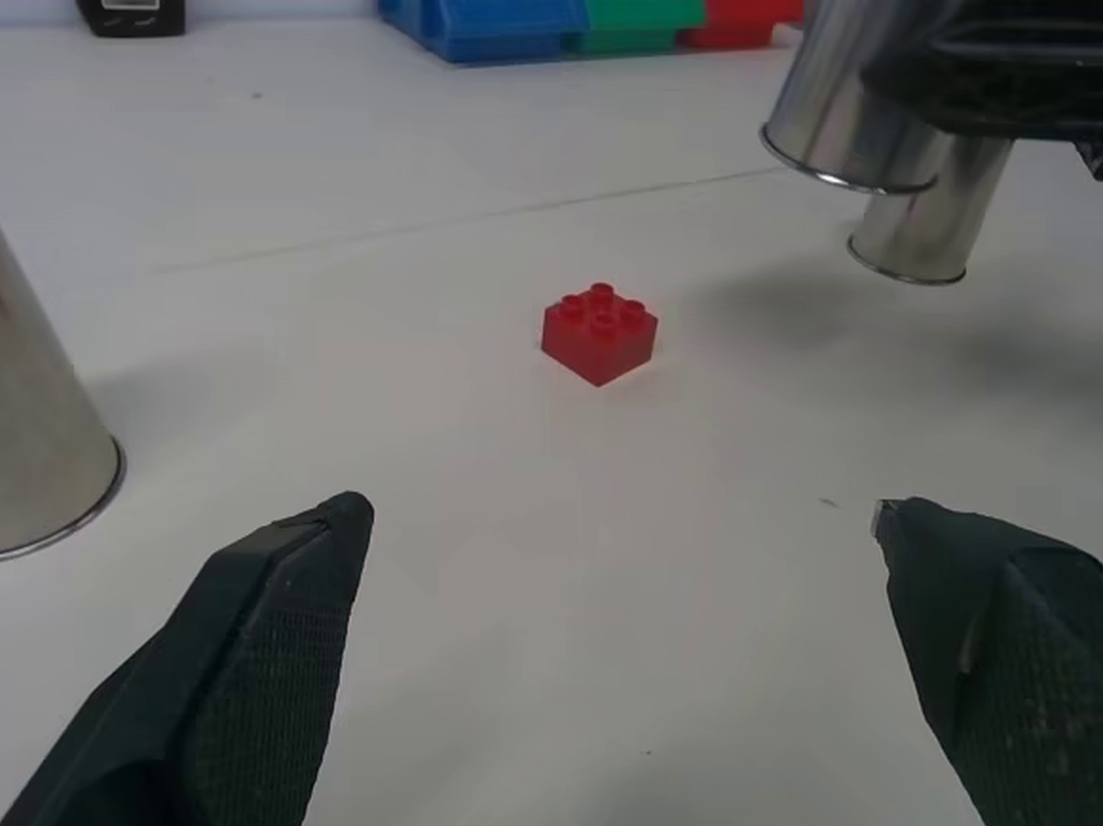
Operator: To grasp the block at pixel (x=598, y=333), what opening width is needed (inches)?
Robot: Approx. 1.6 in.
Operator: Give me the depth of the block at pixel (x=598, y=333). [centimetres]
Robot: Approx. 26.7 cm.
